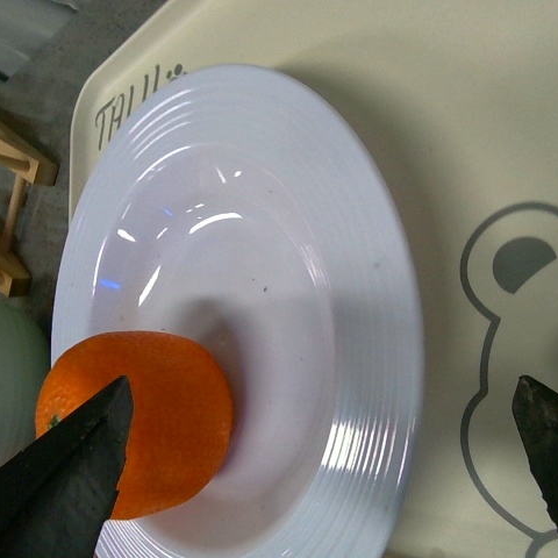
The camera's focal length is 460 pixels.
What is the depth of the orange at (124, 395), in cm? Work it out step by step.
Physical span: about 7.0 cm
Opposite edges: (78, 343), (204, 485)
Span in the image = sqrt((204 - 78)^2 + (485 - 343)^2) = 190 px
Depth = focal length * physical span / span in the image = 460 * 7.0 / 190 = 16.9 cm
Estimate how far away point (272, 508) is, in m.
0.156
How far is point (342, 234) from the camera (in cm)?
13.0
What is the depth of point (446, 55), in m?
0.141
